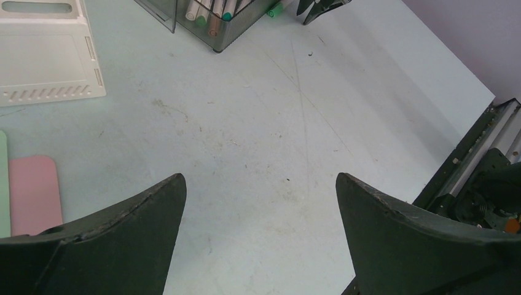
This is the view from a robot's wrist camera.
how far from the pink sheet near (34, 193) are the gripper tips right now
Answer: 188 mm
